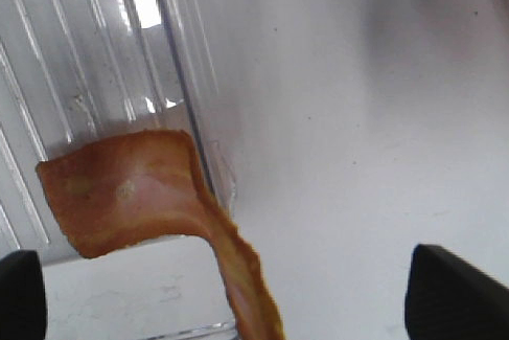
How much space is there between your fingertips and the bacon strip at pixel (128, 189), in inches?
2.7 inches.

